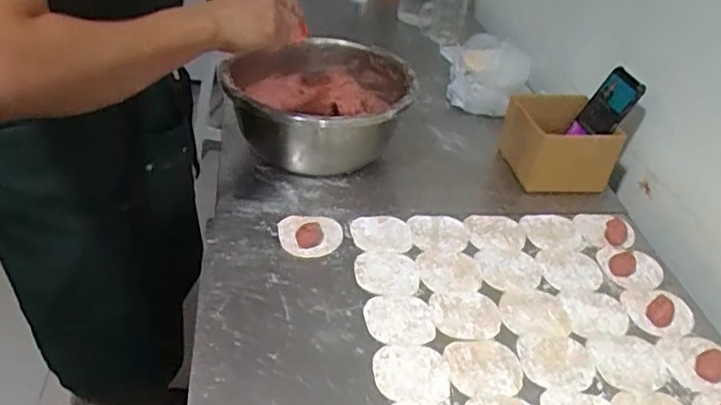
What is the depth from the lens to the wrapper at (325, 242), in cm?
78.9
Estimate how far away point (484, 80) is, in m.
1.041
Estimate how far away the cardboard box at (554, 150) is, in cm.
94.6
